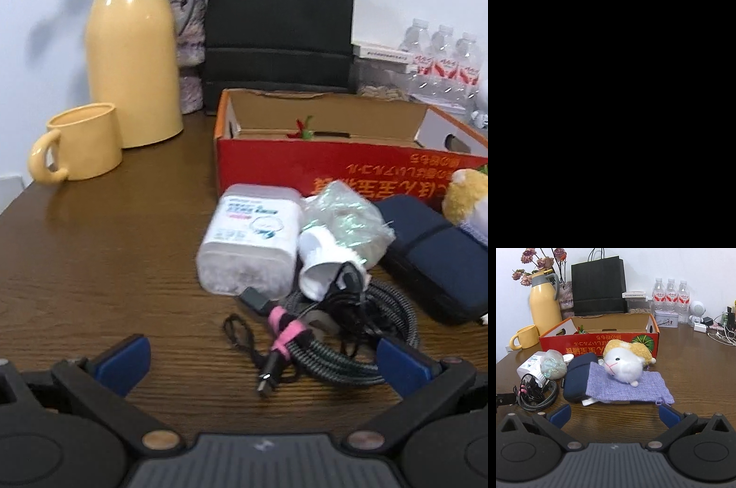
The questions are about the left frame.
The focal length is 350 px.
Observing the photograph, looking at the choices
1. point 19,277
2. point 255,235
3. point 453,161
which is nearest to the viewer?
point 255,235

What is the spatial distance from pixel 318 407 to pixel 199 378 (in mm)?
69

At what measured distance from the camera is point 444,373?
0.262 feet

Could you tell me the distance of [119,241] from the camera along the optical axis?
295mm

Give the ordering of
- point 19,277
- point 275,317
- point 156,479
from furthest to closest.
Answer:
point 19,277 → point 275,317 → point 156,479

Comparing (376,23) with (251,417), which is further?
(376,23)

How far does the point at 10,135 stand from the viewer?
2.434 ft

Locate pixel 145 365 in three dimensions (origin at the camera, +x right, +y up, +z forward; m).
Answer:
(-0.041, -0.049, 0.134)

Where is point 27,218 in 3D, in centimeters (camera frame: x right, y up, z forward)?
(-24.4, 3.0, 33.6)

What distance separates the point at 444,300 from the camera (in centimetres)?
20.0

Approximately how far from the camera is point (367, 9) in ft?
1.837

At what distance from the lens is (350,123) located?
49.8 cm

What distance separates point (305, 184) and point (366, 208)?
0.315ft

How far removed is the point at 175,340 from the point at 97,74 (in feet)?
1.302

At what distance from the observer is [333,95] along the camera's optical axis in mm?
470

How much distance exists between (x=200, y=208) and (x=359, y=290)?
0.644ft

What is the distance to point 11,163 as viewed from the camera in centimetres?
79.1

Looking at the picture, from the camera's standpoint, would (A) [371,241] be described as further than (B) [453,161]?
No

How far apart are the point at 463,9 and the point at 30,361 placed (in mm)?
912

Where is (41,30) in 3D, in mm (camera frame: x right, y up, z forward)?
(-474, 494, 591)

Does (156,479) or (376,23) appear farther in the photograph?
(376,23)

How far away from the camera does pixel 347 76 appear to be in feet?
1.790

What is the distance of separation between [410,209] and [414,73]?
0.421 metres
